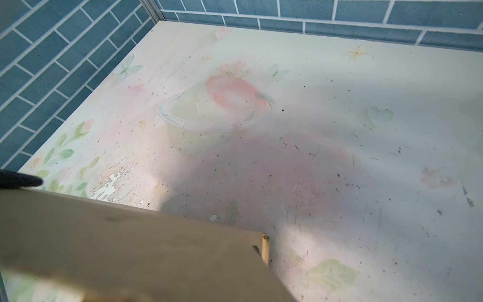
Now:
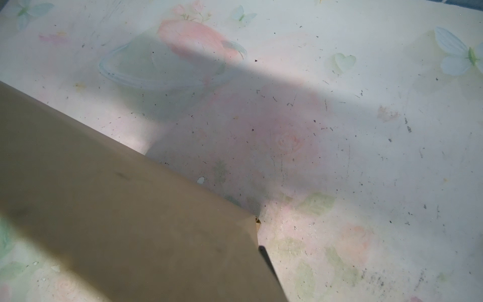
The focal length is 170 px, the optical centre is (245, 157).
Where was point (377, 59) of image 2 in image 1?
[421, 115]
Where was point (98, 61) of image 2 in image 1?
[159, 105]
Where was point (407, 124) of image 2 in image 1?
[467, 196]
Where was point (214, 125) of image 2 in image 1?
[235, 166]
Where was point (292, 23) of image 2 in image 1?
[323, 77]
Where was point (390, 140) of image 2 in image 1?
[440, 212]
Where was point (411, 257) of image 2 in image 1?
out of view
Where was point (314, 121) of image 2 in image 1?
[338, 175]
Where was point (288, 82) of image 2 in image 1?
[313, 132]
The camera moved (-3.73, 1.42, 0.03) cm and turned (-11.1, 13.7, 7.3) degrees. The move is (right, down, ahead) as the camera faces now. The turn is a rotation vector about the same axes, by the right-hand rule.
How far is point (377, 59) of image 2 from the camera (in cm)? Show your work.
Same point in image 1: (421, 115)
Lens distortion: small, but non-square pixels can throw off triangulation
Depth ≈ 27.9 cm
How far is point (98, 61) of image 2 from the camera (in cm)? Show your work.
Same point in image 1: (159, 105)
Lens distortion: small, but non-square pixels can throw off triangulation
Depth ≈ 32.2 cm
